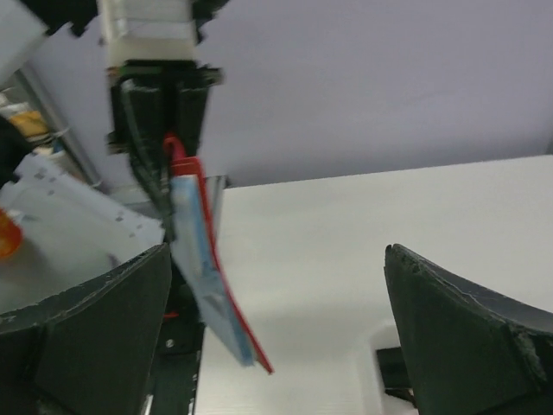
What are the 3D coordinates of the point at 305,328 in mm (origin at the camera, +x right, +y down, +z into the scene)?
(45, 187, 572)

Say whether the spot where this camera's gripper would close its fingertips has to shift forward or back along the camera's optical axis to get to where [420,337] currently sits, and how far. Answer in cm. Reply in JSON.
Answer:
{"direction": "back", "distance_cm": 3.9}

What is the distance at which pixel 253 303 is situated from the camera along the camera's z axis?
0.616 meters

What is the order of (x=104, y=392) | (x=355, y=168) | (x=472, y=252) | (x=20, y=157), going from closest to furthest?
(x=104, y=392) → (x=20, y=157) → (x=472, y=252) → (x=355, y=168)

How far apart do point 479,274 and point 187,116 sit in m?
0.545

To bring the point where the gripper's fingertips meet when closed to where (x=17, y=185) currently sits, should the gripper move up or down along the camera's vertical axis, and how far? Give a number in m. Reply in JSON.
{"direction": "up", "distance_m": 0.042}

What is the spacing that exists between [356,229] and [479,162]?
0.316m

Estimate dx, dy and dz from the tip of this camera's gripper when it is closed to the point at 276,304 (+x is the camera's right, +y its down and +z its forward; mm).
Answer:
(1, 141, 458)

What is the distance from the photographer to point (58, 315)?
0.259ft

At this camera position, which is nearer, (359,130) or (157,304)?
(157,304)

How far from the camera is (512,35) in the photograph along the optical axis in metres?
0.627

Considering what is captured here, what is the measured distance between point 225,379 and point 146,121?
41.4cm

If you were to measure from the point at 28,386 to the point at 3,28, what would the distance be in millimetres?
339

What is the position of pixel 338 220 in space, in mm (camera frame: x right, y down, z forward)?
(118, 26, 715)

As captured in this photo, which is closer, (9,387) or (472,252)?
(9,387)

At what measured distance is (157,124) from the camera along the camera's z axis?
0.261 metres

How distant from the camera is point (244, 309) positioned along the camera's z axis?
60.9 cm

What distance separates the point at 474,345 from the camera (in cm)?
8.0

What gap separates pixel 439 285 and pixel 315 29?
0.619m

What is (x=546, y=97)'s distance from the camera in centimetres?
70.7

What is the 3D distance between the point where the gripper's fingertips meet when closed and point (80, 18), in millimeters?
262

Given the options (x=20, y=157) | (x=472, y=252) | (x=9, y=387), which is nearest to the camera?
(x=9, y=387)

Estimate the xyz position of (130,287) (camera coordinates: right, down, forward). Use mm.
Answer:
(-42, 23, 108)

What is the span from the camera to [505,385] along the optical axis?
0.069m

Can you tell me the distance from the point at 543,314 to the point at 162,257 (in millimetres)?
115

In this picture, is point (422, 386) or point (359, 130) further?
point (359, 130)

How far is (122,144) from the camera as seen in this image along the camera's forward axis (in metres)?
0.302
